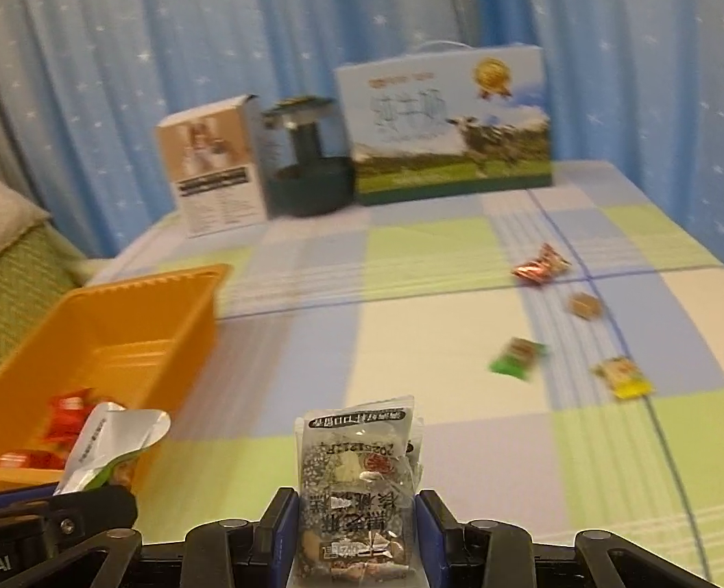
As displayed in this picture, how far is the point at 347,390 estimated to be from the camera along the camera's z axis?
1.266 feet

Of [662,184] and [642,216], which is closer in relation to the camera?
[642,216]

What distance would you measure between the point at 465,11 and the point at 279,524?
32.88 inches

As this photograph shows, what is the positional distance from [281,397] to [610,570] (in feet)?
1.130

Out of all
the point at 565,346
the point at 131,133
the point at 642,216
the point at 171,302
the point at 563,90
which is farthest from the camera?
the point at 131,133

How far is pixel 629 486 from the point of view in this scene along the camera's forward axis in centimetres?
25.8

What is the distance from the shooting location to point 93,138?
1.245 metres

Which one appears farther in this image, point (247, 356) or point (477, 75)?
point (477, 75)

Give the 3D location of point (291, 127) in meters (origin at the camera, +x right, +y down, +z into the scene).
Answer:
(-0.097, -0.236, 0.693)

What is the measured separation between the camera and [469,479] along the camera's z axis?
0.290m

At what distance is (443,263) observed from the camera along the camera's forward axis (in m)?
0.536

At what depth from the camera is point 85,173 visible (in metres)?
1.316

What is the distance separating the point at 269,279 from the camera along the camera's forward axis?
0.577m

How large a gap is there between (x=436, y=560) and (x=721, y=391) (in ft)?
1.064

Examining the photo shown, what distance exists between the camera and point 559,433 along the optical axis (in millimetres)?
307

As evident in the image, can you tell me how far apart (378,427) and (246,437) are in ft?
0.756

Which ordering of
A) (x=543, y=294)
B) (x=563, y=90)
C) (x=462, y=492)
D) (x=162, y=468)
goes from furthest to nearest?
(x=563, y=90) → (x=543, y=294) → (x=162, y=468) → (x=462, y=492)

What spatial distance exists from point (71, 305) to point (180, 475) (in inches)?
10.97

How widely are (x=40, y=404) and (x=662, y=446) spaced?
52.8 centimetres

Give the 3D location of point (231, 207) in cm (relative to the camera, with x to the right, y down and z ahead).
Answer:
(-19.2, -13.2, 74.1)

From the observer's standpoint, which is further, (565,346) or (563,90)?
(563,90)

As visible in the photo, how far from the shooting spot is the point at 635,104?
74.5 cm

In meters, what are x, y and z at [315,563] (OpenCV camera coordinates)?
(-0.013, 0.071, 0.123)
